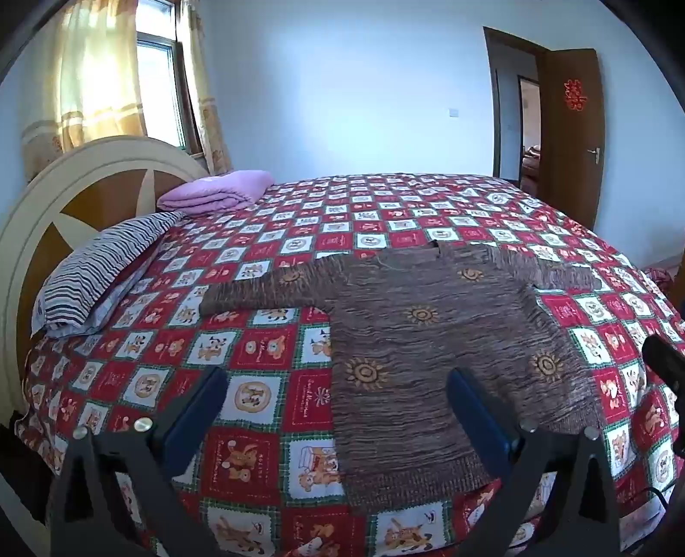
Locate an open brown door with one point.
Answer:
[570, 132]

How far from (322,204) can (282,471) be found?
0.926 metres

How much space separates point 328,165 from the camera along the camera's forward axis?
2.194m

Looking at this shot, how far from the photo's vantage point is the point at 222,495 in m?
0.195

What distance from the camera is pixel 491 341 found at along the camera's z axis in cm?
34.8

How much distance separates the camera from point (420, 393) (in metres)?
0.298

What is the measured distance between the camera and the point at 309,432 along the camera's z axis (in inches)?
10.58

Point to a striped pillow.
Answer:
[100,266]

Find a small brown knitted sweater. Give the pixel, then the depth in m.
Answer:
[428,339], 0.377 m

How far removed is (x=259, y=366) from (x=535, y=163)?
5238 millimetres

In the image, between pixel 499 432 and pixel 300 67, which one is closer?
pixel 499 432

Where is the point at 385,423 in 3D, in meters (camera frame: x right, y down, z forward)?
(0.051, 0.167, 0.269)

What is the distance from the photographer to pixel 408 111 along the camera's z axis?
196.2 centimetres

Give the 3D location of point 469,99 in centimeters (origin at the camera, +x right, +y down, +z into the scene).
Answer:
(120.1, -169.8, 185.6)

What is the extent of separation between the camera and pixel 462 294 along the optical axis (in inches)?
17.85

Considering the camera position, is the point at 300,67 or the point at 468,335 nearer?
the point at 468,335

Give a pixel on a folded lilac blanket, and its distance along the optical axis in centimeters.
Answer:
(217,193), 108.1 centimeters

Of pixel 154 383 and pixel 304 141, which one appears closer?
pixel 154 383

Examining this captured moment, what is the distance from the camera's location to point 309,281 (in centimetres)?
54.0

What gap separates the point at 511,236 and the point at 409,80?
2.002m

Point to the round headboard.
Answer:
(83,188)

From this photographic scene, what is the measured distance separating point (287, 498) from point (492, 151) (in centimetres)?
288.3

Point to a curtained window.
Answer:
(156, 85)
